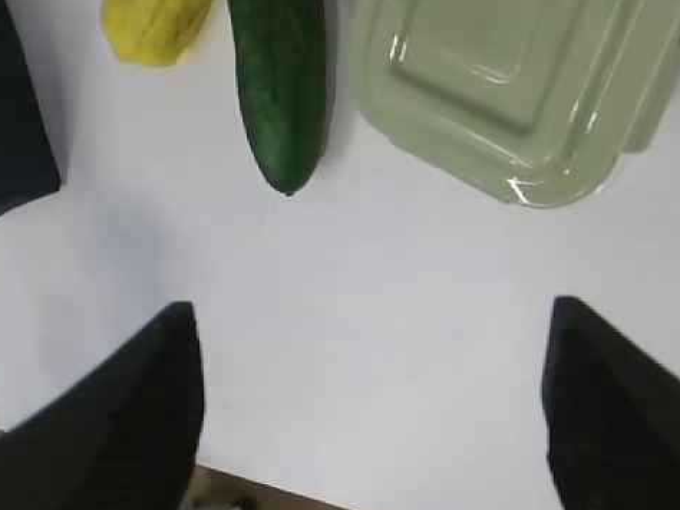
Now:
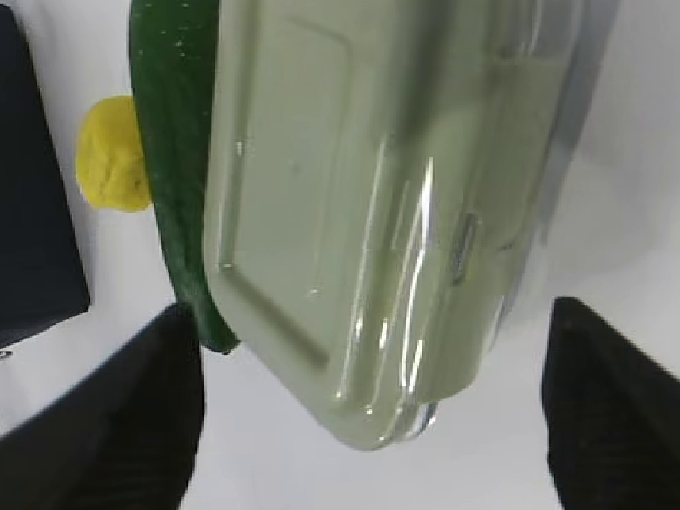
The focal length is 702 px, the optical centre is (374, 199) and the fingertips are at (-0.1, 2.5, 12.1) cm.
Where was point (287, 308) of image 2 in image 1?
[474, 92]
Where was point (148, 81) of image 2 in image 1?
out of view
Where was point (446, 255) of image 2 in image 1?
out of view
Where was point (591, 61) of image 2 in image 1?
out of view
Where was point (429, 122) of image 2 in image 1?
out of view
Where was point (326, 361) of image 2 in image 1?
[531, 127]
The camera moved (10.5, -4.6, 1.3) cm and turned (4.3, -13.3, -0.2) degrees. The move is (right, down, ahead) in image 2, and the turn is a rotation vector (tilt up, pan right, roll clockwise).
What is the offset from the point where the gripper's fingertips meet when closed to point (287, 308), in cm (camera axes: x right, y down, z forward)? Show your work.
In image 1: (474, 92)
Lens distortion: small
Corrected for the turn = (474, 92) rotated by (-4.3, 13.3, 0.2) degrees = (648, 141)
Shift in x = 648 - 287 = 361 px
Pixels from centre = 648 - 374 = 274 px
Depth = (focal length * move right - pixels from centre * move ahead) / shift = (702 * 10.5 - 274 * 1.3) / 361 = (7371 - 356.2) / 361 = 7014.8 / 361 = 19.4 cm
Right of the camera = (x - centre x) * depth / focal length = (287 - 374) * 19.4 / 702 = -2.4 cm
Down from the camera = (y - centre y) * depth / focal length = (308 - 199) * 19.4 / 702 = 3.0 cm
Offset = (right, down, depth) - fingertips = (-2.4, 3.0, 19.4) - (-0.1, 2.5, 12.1) = (-2.3, 0.5, 7.3) cm
Between the fingers? no
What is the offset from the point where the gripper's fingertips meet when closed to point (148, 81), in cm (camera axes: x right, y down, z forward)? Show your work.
In image 1: out of view, so can't triangulate
Depth ≈ 28.0 cm
Right of the camera = (x - centre x) * depth / focal length = (148 - 374) * 28.0 / 702 = -9.0 cm
Down from the camera = (y - centre y) * depth / focal length = (81 - 199) * 28.0 / 702 = -4.7 cm
Offset = (right, down, depth) - fingertips = (-9.0, -4.7, 28.0) - (-0.1, 2.5, 12.1) = (-8.9, -7.2, 15.9) cm
Between the fingers? no
